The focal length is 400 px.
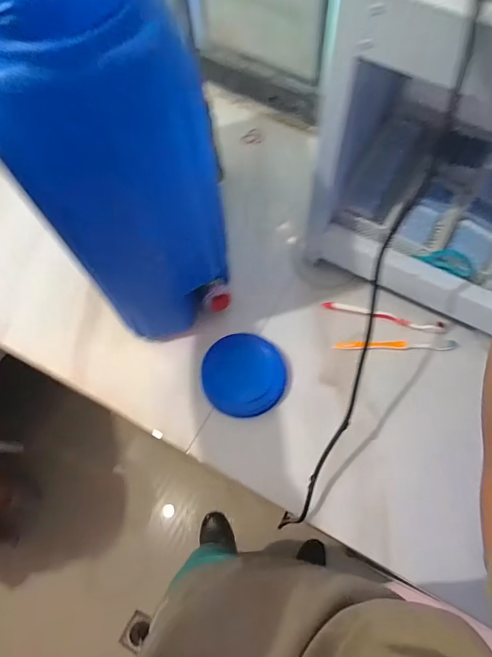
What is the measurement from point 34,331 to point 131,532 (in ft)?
3.153

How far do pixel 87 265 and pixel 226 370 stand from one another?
22.1 cm

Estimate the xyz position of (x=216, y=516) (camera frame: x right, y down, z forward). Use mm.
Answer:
(-97, 638, 1285)

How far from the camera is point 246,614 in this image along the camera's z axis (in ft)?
1.151

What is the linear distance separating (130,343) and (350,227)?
36.9 cm

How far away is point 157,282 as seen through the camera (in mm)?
504

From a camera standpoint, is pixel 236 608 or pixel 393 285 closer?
pixel 236 608

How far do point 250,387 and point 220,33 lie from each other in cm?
57.2

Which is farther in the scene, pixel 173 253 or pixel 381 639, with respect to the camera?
pixel 173 253

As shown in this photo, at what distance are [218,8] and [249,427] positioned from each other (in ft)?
2.105

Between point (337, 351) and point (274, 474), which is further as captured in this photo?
point (337, 351)

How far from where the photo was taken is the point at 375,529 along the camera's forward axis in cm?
47.7

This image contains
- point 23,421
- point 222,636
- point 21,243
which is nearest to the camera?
point 222,636

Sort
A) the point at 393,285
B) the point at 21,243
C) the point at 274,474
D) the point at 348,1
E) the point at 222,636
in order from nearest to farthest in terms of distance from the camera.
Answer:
the point at 222,636, the point at 348,1, the point at 274,474, the point at 393,285, the point at 21,243

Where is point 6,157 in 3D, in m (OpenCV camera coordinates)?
(-0.181, -0.127, 0.337)

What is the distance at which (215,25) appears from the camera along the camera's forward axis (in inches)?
27.91

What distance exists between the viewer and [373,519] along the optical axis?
48.3 centimetres

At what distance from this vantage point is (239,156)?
30.71 inches

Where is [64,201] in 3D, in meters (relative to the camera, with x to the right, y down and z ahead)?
(-0.161, -0.110, 0.389)

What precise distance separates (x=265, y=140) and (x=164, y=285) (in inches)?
16.77

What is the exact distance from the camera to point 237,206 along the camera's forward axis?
80.1 cm

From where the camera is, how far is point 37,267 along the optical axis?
723 mm

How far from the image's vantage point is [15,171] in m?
0.349
